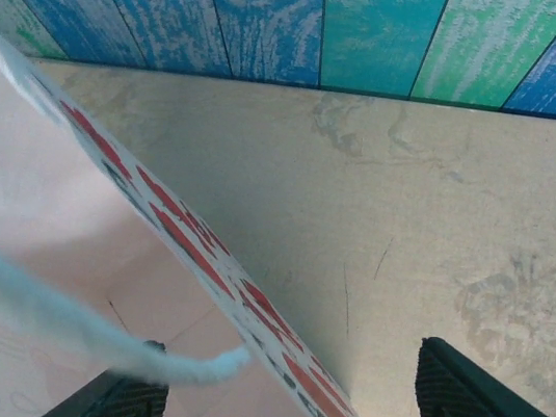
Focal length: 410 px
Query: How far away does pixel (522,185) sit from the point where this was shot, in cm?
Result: Looks like 37.0 cm.
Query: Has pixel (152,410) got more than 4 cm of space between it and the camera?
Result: Yep.
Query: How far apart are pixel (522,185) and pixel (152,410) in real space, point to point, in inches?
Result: My estimate is 15.2 in.
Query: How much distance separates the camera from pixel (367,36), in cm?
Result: Pixel (367,36) sits about 36.1 cm away.
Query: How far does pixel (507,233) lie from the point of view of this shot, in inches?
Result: Pixel (507,233) sits about 14.0 in away.
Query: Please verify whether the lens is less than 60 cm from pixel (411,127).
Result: Yep.
